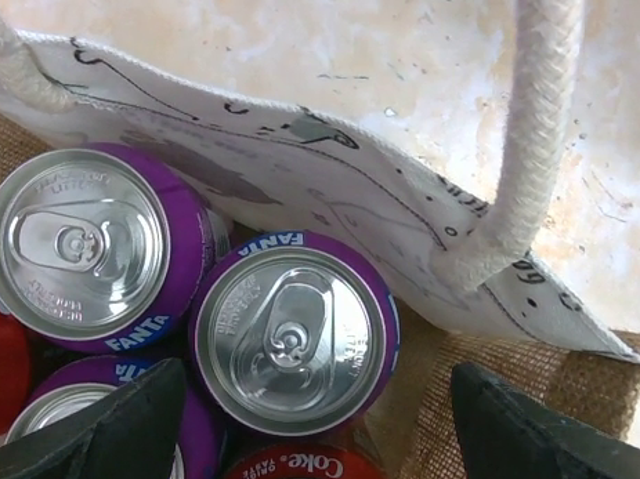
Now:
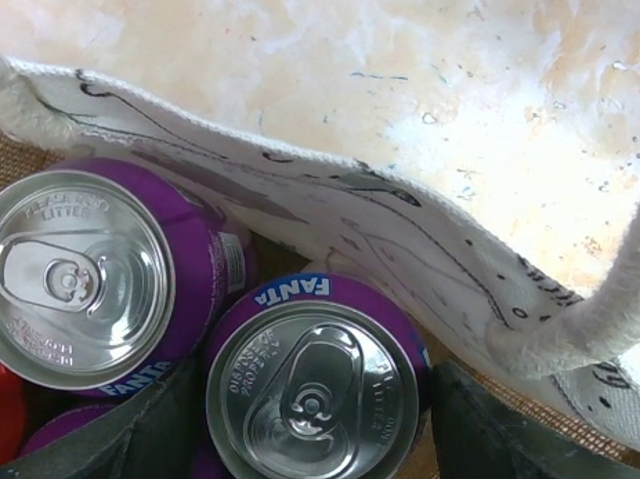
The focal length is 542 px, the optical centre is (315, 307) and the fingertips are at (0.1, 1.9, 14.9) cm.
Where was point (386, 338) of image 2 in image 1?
[354, 279]
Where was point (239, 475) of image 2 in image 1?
[228, 408]
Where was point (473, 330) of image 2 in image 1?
[425, 270]
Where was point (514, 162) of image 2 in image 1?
[471, 147]
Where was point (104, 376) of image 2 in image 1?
[109, 328]
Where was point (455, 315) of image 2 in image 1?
[411, 262]
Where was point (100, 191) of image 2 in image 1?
[101, 166]
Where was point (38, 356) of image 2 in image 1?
[49, 314]
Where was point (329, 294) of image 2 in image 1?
[303, 244]
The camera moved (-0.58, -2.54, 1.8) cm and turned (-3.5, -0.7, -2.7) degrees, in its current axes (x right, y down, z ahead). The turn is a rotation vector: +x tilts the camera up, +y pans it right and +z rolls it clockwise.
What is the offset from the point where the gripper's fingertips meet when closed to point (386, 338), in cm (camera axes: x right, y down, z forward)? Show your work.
In image 1: (354, 279)
Lens distortion: small
Corrected for the turn = (354, 279) rotated by (3.5, 0.7, 2.7) degrees = (363, 248)
Shift in y = 248 - 338 = -90 px
Pixels from centre = 248 - 307 = -59 px
Depth = (focal length × move down - pixels from centre × move ahead) / shift = (542 × (-2.54) - (-59) × 1.8) / (-90) = (-1376.68 - (-106.2)) / (-90) = -1270.48 / (-90) = 14.1 cm
Right of the camera = (x - centre x) × depth / focal length = (386 - 315) × 14.1 / 542 = 1.8 cm
Down from the camera = (y - centre y) × depth / focal length = (338 - 307) × 14.1 / 542 = 0.8 cm
From the fingertips = (right, down, depth) - fingertips = (1.8, 0.8, 14.1) - (0.1, 1.9, 14.9) = (1.7, -1.1, -0.8) cm
Between the fingers? maybe
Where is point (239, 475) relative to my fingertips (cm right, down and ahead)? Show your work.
In image 1: (228, 408)
Lens distortion: small
Corrected for the turn = (228, 408) rotated by (3.5, 0.7, 2.7) degrees = (232, 370)
Shift in y = 370 - 475 = -105 px
Pixels from centre = 370 - 307 = 63 px
Depth = (focal length × move down - pixels from centre × move ahead) / shift = (542 × (-2.54) - 63 × 1.8) / (-105) = (-1376.68 - 113.4) / (-105) = -1490.08 / (-105) = 14.2 cm
Right of the camera = (x - centre x) × depth / focal length = (239 - 315) × 14.2 / 542 = -2.0 cm
Down from the camera = (y - centre y) × depth / focal length = (475 - 307) × 14.2 / 542 = 4.4 cm
From the fingertips = (right, down, depth) - fingertips = (-2.0, 4.4, 14.2) - (0.1, 1.9, 14.9) = (-2.1, 2.5, -0.7) cm
Between the fingers? maybe
